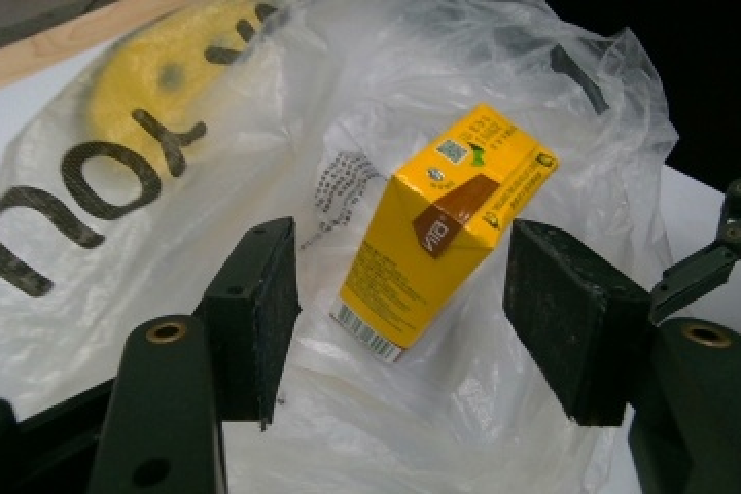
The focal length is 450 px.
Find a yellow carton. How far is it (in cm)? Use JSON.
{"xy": [460, 190], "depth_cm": 14.6}
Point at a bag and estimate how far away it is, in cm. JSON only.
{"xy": [128, 250], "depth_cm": 22.7}
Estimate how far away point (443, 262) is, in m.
0.153
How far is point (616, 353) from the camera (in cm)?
7.3
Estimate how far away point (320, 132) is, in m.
0.288
